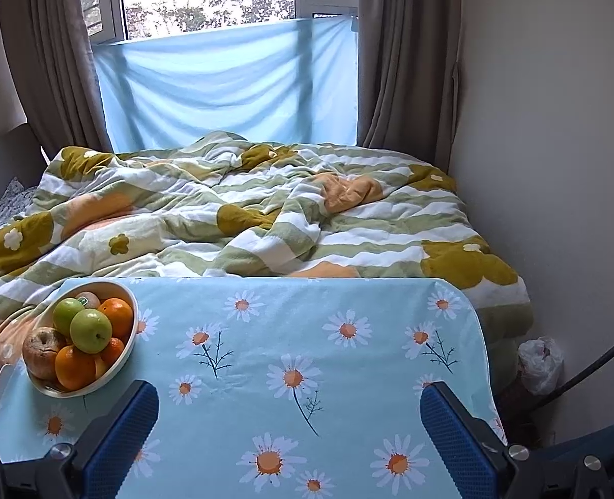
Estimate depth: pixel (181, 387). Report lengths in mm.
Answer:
321 millimetres
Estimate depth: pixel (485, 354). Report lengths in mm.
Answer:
322 millimetres
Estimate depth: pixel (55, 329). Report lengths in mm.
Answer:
312 millimetres
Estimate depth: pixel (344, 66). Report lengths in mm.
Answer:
1334 millimetres
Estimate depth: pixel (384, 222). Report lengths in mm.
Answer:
908 millimetres
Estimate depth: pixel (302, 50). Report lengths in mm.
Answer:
1279 millimetres
